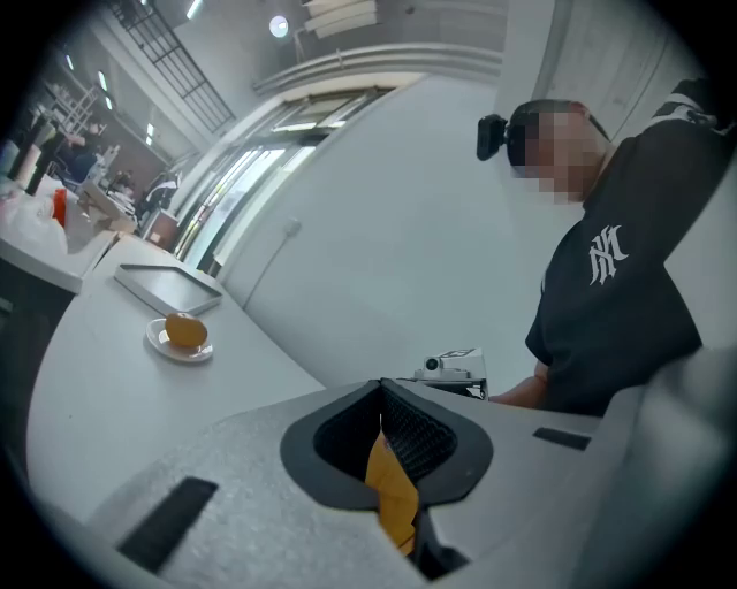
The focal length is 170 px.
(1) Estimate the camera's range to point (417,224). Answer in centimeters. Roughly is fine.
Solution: 84 centimeters
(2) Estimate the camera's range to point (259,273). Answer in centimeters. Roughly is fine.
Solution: 94 centimeters
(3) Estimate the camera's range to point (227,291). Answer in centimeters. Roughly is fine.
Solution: 95 centimeters
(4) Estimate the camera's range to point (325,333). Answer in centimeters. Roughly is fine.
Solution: 77 centimeters
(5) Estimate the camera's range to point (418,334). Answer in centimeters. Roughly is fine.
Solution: 70 centimeters
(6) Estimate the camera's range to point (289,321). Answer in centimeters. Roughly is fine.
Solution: 82 centimeters
